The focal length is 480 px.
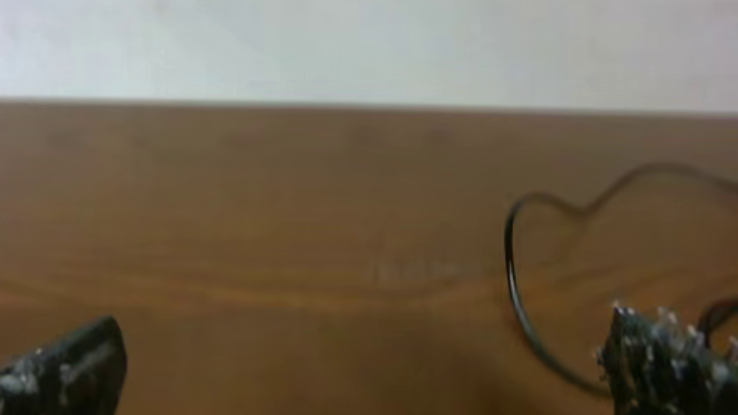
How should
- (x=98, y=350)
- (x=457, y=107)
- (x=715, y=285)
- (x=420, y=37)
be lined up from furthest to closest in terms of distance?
(x=457, y=107)
(x=420, y=37)
(x=715, y=285)
(x=98, y=350)

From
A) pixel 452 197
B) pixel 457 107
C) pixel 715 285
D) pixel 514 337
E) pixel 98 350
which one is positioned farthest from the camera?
pixel 457 107

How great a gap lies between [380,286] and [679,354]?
272 millimetres

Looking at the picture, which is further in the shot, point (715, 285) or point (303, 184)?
point (303, 184)

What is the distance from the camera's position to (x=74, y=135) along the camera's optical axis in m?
0.52

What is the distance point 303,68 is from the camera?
58.3 centimetres

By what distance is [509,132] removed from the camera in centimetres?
56.0

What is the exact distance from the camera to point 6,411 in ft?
0.21

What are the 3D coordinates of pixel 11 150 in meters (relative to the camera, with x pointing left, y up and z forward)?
(0.372, 0.059, 0.482)

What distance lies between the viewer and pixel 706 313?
1.099ft

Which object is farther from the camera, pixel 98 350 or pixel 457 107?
pixel 457 107

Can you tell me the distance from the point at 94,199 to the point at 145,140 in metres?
0.12

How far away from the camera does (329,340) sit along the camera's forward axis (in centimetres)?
30.2

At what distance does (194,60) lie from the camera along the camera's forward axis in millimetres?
571

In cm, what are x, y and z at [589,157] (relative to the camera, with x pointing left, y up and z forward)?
(-23.5, 5.3, 51.9)

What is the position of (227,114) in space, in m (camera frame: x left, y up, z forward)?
(0.171, 0.112, 0.571)

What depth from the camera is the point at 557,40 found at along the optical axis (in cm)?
57.2

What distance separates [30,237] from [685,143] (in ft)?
2.18

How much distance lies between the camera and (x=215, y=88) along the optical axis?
592 mm

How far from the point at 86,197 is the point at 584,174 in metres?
0.47

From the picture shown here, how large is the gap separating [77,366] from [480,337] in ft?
0.88

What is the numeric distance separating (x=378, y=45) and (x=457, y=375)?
0.41 metres

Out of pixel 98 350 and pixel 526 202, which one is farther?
pixel 526 202
